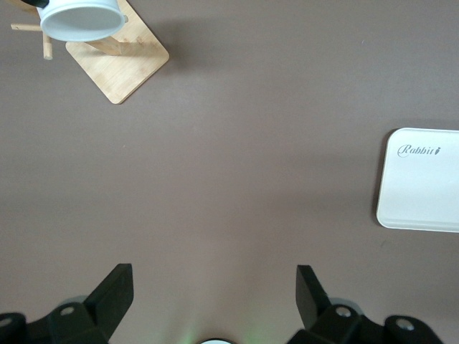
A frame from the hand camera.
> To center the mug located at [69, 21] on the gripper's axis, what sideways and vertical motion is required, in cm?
left: 17.9 centimeters, up: 22.6 centimeters
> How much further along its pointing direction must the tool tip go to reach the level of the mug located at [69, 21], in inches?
6.9 inches
